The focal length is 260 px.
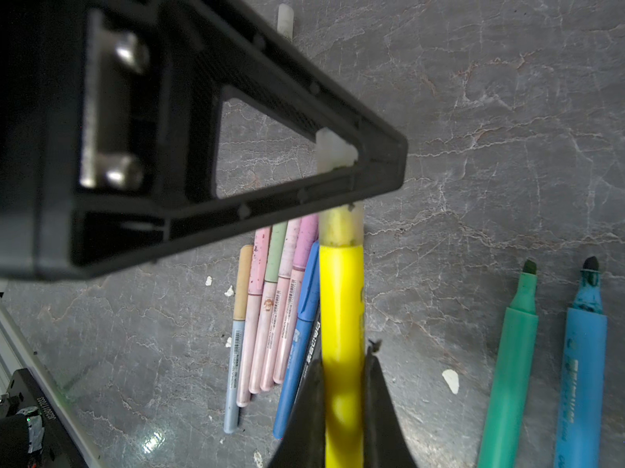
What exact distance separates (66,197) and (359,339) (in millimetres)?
77

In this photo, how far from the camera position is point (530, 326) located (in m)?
0.125

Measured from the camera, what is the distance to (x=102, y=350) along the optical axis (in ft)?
1.121

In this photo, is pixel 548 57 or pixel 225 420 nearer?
pixel 548 57

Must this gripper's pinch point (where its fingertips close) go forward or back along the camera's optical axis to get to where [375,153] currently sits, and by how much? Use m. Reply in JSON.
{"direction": "back", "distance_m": 0.021}

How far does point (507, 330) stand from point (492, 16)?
197mm

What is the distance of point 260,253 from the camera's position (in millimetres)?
224

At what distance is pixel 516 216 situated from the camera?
0.145 metres

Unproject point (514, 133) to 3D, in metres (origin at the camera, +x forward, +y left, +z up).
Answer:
(0.152, -0.127, 0.060)

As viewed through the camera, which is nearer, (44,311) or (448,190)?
(448,190)

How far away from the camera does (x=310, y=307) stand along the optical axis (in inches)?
7.70

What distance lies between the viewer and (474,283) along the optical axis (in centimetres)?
15.2

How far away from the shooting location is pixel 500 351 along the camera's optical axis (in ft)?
0.441

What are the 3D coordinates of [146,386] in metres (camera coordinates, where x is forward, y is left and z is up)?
(0.292, 0.163, -0.142)

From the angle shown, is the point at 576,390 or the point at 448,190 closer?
the point at 576,390

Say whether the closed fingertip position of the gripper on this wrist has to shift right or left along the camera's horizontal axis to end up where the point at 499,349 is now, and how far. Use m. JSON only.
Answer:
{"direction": "right", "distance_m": 0.092}

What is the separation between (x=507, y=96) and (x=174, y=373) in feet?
1.149

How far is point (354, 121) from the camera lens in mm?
72

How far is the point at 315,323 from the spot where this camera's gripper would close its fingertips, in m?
0.107

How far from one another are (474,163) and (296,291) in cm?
14.8

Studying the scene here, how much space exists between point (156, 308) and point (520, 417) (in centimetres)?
32.0

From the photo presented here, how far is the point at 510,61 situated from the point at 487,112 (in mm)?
35

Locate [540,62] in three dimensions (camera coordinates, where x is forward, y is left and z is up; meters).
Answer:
(0.150, -0.145, 0.102)

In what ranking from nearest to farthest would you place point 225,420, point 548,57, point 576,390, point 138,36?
point 138,36 < point 576,390 < point 548,57 < point 225,420

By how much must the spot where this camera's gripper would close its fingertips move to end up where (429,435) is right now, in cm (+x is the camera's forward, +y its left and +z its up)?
(5.8, -5.9, -6.4)

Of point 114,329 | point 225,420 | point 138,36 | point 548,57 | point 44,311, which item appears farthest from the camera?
point 44,311

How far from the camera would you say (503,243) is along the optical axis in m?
0.147
